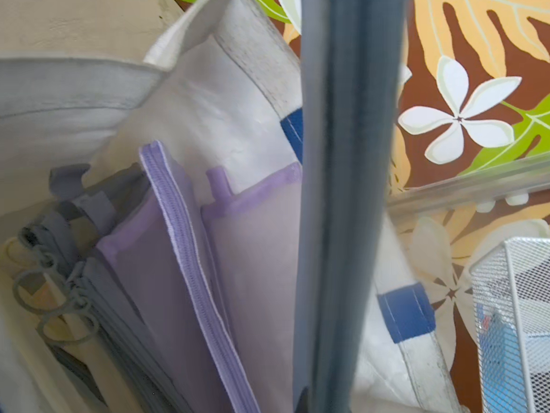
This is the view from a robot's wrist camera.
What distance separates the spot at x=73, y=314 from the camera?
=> 17.0cm
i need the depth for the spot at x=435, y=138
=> 42.7cm
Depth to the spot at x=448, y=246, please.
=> 43.4cm
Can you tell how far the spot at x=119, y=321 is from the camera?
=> 17.4cm
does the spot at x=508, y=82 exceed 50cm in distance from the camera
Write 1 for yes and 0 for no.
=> 0
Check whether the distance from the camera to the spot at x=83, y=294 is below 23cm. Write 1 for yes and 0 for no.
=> 1
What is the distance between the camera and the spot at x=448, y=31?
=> 33.0cm
